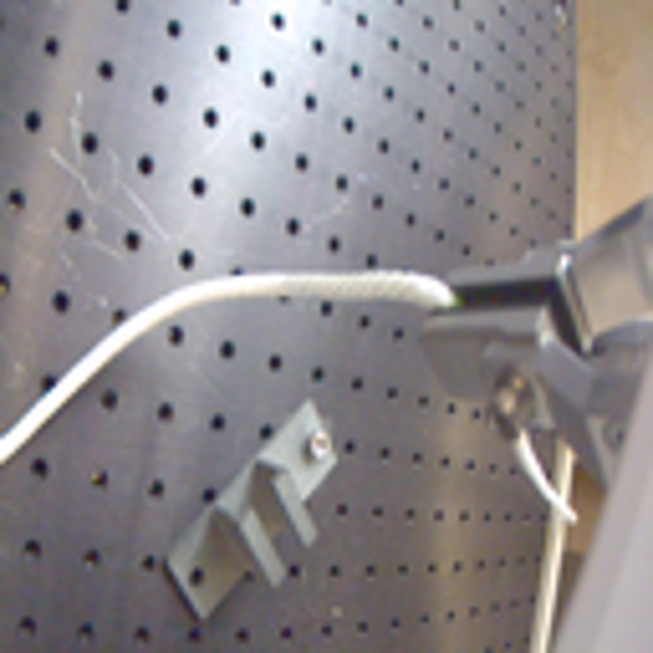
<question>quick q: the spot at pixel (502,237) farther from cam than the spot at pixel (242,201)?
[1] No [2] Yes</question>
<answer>2</answer>
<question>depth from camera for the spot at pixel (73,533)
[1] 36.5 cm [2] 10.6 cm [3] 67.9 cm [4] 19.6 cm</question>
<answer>4</answer>
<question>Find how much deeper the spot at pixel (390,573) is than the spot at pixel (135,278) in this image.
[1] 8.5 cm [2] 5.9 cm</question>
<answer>1</answer>
